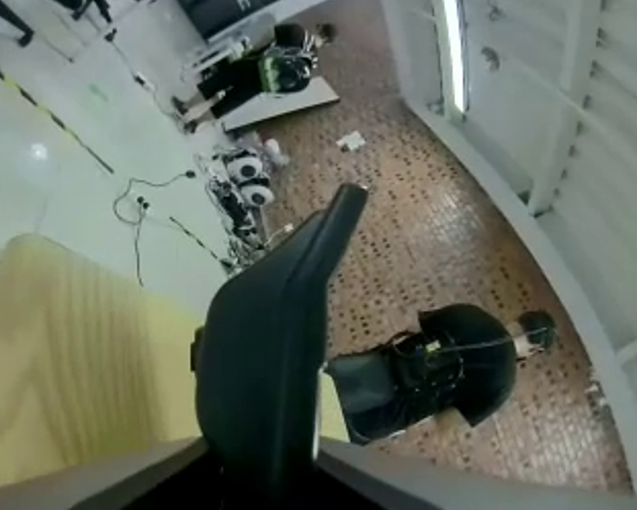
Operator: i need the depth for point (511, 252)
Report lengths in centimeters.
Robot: It's 281.0 centimeters away.
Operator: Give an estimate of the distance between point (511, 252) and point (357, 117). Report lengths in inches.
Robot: Just about 104.5 inches.
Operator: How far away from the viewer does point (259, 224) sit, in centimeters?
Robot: About 378.9 centimeters.
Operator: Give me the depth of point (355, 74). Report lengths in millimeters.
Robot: 4792 millimeters.
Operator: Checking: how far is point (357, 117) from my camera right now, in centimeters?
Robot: That's 426.5 centimeters.
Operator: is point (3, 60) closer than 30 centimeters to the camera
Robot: No
